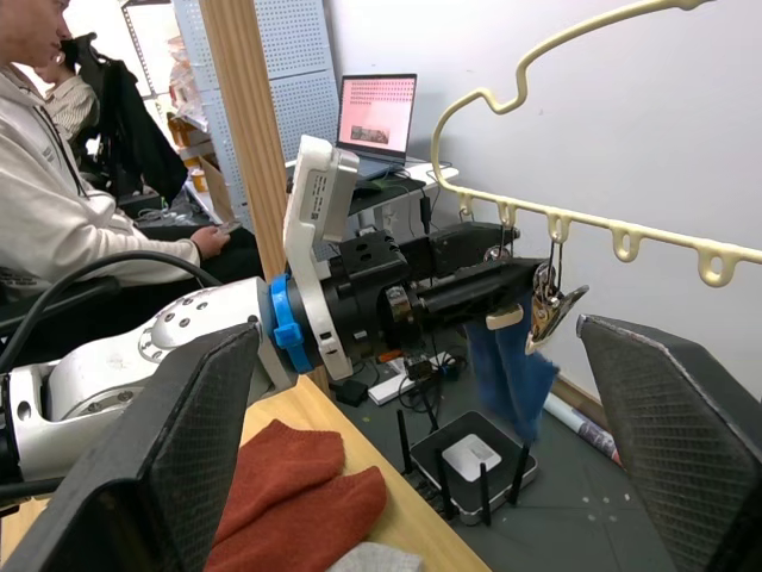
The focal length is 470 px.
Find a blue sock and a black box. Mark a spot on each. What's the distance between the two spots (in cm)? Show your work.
Blue sock: pixel (516, 365), depth ≈ 26.6 cm
Black box: pixel (470, 459), depth ≈ 107.1 cm
Offset in the image plane ≈ 38.3 cm
Depth offset = 107.1 − 26.6 = 80.5 cm
Total distance = √(offset in the image plane² + depth offset²) = √(38.3² + 80.5²) = 89.1 cm
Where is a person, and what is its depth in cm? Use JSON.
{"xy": [48, 179], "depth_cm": 84.3}
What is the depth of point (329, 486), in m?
0.388
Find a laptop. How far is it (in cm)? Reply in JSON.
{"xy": [374, 112], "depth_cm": 132.4}
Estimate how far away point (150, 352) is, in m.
0.204
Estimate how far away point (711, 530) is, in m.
0.066
